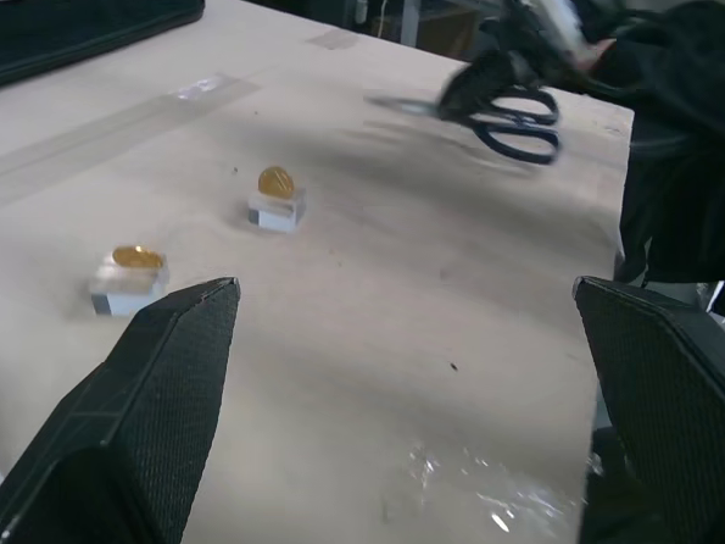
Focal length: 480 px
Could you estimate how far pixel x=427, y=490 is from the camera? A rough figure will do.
19 cm.
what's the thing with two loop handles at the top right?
a pair of scissors
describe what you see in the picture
a pale tabletop seen between two dark gripper fingers, with two small gold coin-like objects on clear blocks and a blurry pair of dark-handled scissors near a robot gripper or arm at the top right.
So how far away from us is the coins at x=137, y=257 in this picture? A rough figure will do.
Maybe 24 cm.
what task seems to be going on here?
a gripper seems to be working with small gold objects set on clear blocks on a table.
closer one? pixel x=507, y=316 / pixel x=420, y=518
Looks like pixel x=420, y=518.
